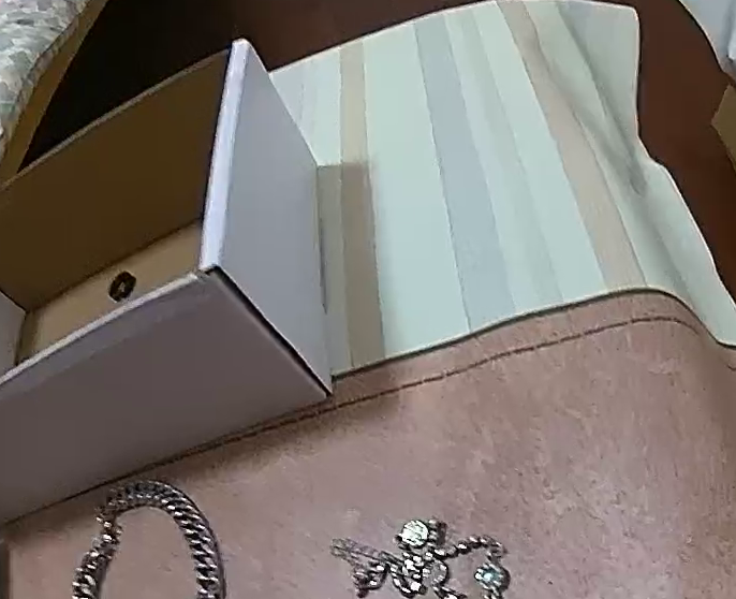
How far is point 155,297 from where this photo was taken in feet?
0.533

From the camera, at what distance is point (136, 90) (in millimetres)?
1542

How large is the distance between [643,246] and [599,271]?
20 millimetres

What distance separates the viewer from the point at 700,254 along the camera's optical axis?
0.245m

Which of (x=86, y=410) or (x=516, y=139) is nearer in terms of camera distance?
(x=86, y=410)

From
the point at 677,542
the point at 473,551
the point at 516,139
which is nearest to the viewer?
the point at 677,542

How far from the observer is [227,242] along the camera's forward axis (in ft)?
0.554

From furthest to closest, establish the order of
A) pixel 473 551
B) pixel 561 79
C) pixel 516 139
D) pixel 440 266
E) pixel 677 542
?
pixel 561 79 > pixel 516 139 > pixel 440 266 > pixel 473 551 > pixel 677 542

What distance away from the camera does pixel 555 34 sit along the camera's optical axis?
0.305 metres

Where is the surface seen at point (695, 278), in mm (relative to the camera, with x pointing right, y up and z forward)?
(123, 12, 231)

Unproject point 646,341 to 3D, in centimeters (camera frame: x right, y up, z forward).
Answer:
(8.0, -1.1, 18.0)

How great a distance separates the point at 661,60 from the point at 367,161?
2.796 feet

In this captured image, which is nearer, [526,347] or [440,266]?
[526,347]

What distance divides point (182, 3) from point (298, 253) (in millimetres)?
1957

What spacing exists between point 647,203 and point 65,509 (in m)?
0.258

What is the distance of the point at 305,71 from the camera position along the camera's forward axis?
0.345 meters

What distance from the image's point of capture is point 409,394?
0.659 feet

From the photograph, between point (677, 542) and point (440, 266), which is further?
point (440, 266)

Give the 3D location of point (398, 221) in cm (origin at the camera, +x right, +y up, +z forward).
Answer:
(1.1, 2.9, 24.7)

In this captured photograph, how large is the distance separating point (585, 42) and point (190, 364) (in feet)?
0.838

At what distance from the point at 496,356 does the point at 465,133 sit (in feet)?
0.360

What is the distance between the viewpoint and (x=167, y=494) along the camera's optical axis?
216 mm

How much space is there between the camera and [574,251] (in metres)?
0.208
